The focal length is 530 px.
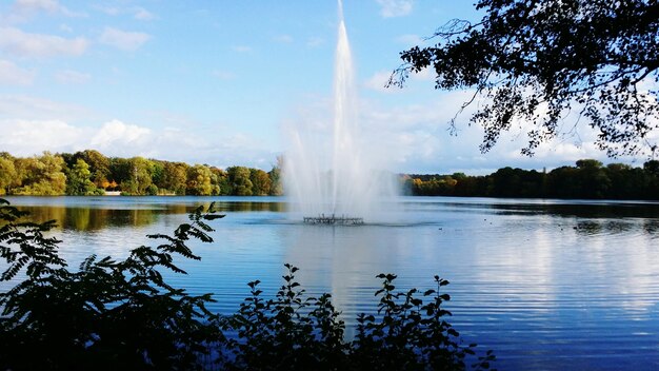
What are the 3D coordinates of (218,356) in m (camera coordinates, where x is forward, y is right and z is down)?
(7.27, -1.51, 2.33)

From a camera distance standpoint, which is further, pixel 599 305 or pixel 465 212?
pixel 465 212

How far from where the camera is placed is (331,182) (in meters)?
40.7

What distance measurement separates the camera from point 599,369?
744 cm

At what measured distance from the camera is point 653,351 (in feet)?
27.3

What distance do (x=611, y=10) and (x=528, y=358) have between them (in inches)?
197

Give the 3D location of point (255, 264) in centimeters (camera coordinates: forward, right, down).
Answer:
(1806, -251, 265)

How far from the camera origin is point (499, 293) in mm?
13422

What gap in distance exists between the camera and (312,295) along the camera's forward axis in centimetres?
1275

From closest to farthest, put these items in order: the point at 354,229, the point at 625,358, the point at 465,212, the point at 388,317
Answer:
the point at 388,317, the point at 625,358, the point at 354,229, the point at 465,212

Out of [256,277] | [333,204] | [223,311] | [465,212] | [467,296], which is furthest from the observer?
[465,212]

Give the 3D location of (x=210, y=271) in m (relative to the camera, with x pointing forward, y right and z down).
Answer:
(16.22, -3.63, 2.61)

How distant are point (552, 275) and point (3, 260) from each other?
1718cm

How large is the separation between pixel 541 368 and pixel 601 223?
38.2 meters

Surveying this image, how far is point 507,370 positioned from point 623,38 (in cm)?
464

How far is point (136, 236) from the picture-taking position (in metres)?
26.8

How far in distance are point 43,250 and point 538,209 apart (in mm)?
74553

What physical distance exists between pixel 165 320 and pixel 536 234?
3112cm

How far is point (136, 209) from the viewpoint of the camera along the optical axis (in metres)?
56.8

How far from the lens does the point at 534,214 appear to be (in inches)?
2231

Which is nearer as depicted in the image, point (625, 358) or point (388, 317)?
point (388, 317)

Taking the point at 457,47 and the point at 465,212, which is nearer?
the point at 457,47

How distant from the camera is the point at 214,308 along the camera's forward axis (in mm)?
10922
